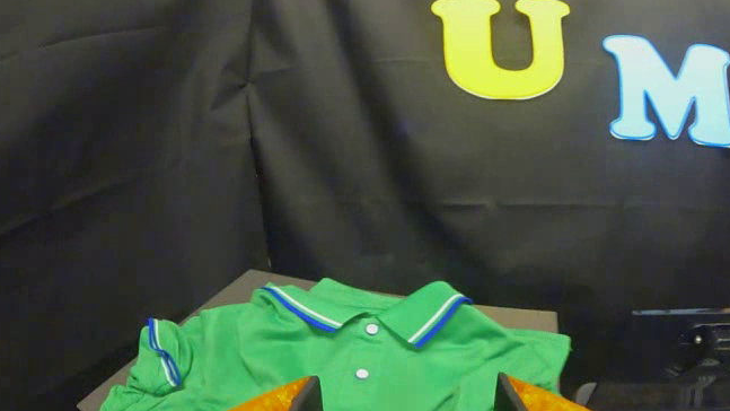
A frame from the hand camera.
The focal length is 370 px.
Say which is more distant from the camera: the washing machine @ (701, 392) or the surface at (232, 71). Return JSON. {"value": "surface at (232, 71)"}
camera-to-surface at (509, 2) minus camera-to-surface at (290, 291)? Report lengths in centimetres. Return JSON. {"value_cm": 39.1}
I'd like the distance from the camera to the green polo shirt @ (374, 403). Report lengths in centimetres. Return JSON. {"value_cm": 22.0}
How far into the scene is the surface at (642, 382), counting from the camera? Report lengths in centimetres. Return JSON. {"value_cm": 30.9}
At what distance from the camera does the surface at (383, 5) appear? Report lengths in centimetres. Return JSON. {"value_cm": 78.6}
